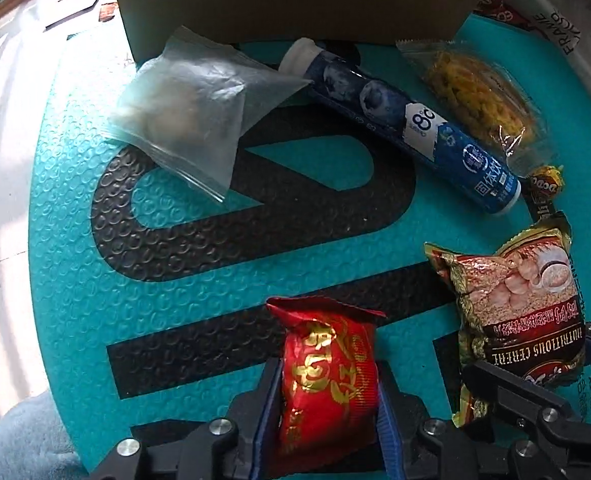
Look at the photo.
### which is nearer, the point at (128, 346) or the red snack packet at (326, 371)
The red snack packet at (326, 371).

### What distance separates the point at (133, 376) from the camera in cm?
11.4 cm.

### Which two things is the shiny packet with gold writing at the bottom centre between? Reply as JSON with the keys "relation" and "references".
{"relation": "between", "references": ["left gripper jaw", "right gripper jaw"]}

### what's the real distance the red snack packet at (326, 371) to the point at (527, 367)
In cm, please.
9.2 cm.

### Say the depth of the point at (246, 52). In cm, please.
17.4 cm.

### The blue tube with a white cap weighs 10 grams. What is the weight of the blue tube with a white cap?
The blue tube weighs 10 grams.

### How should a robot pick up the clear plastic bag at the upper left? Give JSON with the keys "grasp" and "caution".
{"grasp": "pinch a loose fold of the plastic and lift slowly", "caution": "avoid squeezing the contents or tearing the thin plastic"}

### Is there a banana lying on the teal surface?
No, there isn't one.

